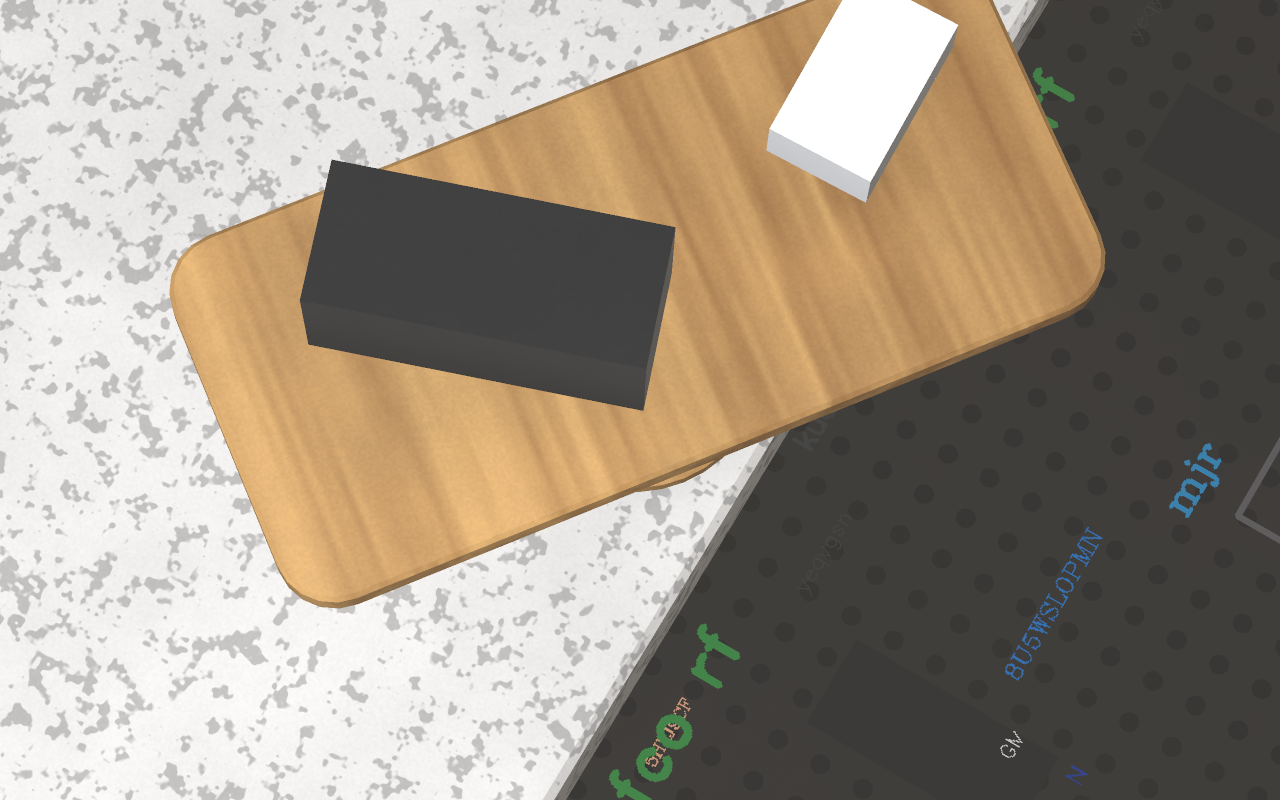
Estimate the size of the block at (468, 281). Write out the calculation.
True span ≈ 7.2 cm
Opposite edges: (311, 250), (661, 319)
Span in the image = √((661 - 311)² + (319 - 250)²) = 357 px
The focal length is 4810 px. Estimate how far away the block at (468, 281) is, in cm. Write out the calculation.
Distance from the camera = focal length × true span / span in the image = 4810 × 7.2 / 357 = 97.0 cm
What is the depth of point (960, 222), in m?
1.006
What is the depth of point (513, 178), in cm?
100.7
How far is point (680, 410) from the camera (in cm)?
99.5
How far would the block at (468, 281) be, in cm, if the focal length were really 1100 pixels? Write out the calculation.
Distance from the camera = focal length × true span / span in the image = 1100 × 7.2 / 357 = 22.2 cm
